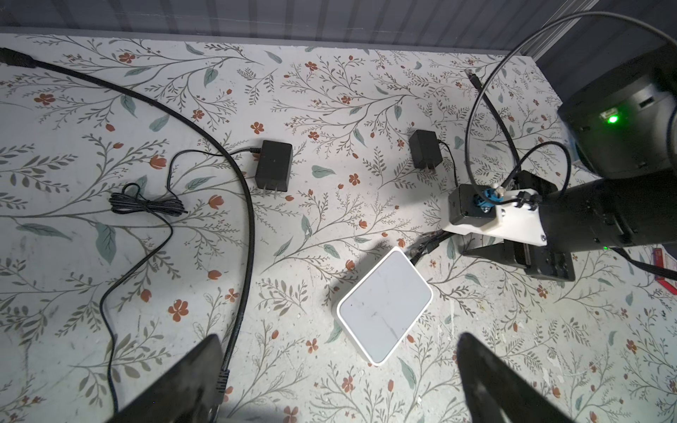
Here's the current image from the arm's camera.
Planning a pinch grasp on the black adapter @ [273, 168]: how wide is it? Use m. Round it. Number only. 0.04
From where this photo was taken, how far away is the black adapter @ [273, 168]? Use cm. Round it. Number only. 27
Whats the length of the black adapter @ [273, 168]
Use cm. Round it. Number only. 5
